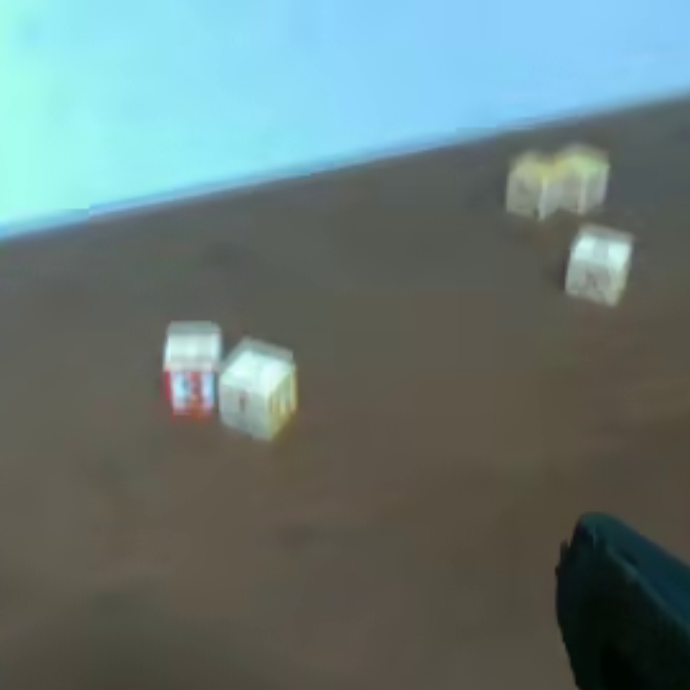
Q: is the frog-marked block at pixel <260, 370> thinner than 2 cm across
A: no
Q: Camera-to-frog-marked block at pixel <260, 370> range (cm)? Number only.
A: 42.0
